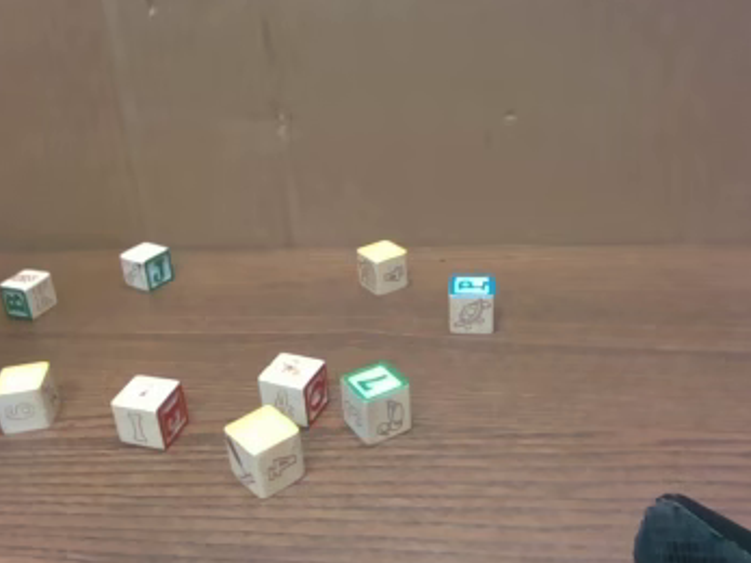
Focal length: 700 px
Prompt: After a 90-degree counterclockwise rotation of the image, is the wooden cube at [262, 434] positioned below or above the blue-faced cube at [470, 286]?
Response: Below.

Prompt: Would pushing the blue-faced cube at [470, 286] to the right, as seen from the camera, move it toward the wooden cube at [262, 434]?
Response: No.

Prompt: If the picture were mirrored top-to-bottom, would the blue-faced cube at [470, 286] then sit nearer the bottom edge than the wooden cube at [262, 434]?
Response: Yes.

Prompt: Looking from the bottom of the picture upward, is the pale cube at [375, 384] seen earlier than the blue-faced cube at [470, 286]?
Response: Yes.

